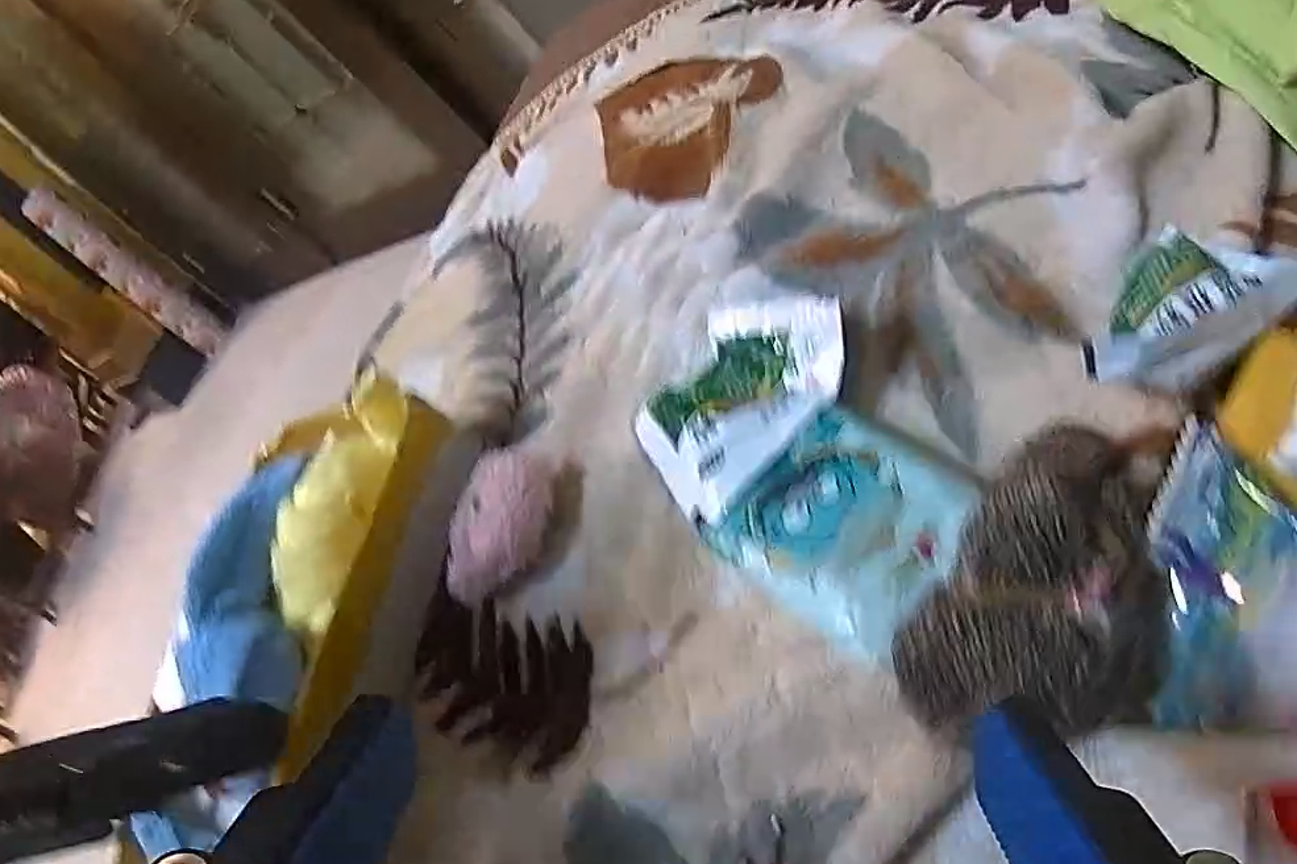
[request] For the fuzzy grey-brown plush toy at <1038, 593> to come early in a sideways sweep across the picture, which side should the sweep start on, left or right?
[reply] Right.
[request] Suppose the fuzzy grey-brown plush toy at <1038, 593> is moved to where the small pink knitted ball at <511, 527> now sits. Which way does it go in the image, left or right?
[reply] Left.
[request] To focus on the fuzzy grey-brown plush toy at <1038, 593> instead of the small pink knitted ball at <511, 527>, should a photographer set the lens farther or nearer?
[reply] Nearer.
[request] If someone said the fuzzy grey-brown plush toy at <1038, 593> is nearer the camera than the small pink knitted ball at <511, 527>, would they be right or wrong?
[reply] Right.
